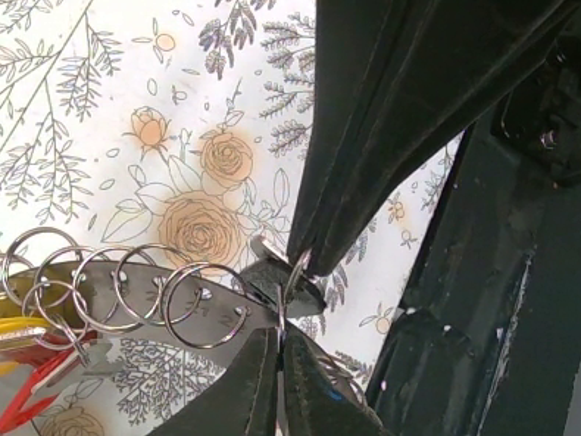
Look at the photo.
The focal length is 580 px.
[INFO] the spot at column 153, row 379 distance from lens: 24 cm
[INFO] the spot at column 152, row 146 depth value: 27 cm
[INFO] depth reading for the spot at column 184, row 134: 28 cm
